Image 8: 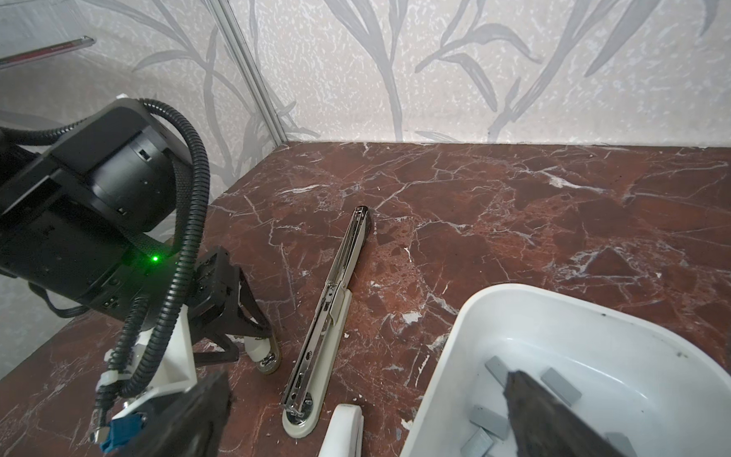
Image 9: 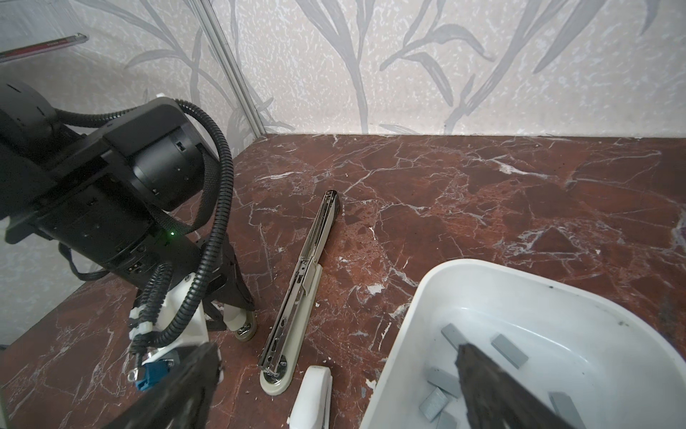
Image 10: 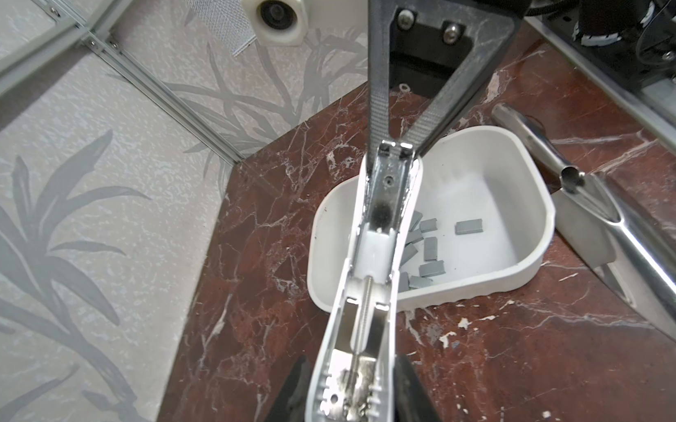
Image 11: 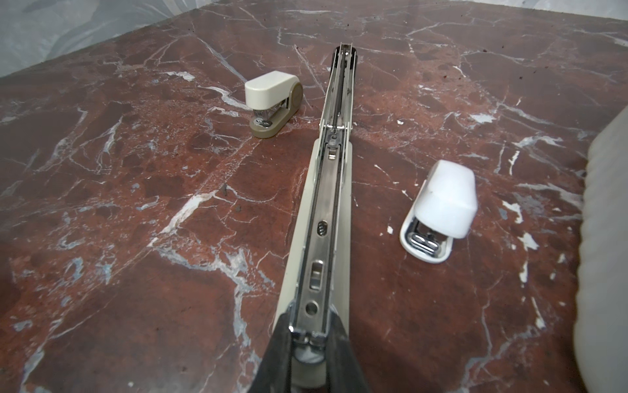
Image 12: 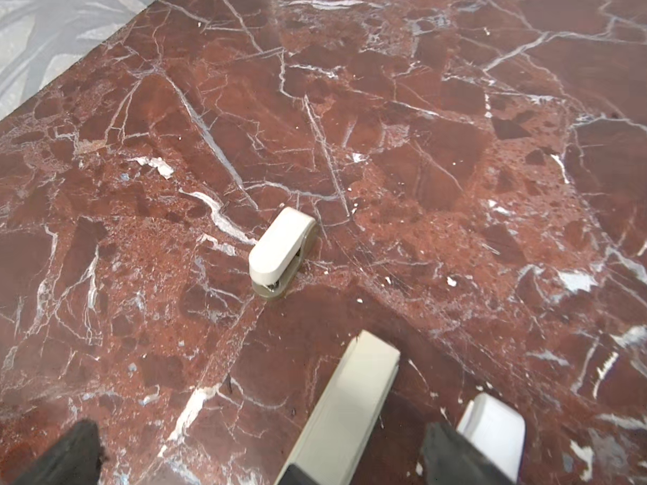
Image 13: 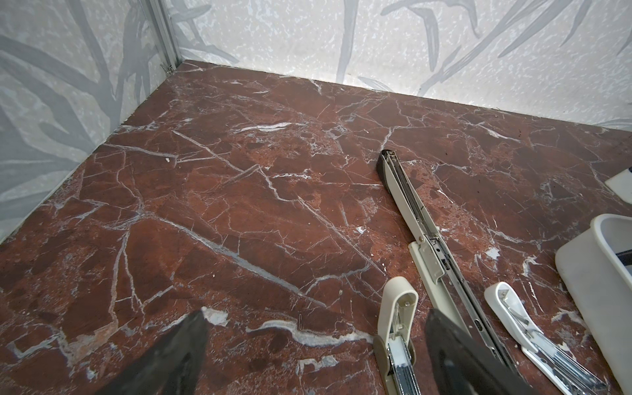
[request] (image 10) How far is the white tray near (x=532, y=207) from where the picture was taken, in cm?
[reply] 23.7
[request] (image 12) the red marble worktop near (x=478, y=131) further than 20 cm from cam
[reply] yes
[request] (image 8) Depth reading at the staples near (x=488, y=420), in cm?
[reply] 23.4
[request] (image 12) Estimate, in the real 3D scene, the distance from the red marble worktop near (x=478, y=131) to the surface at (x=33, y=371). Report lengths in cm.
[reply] 40.5
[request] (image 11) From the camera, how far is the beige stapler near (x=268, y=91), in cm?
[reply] 17.9
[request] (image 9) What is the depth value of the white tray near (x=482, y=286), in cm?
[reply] 23.7
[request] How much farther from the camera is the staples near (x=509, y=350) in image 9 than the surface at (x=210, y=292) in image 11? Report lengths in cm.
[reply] 9.9
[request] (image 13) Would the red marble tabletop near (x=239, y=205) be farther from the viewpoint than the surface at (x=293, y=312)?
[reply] yes
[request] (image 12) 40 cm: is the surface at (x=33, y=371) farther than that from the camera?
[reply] no
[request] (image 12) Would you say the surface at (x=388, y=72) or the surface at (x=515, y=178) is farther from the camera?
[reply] surface at (x=388, y=72)
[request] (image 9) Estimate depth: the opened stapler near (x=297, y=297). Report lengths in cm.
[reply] 30.3
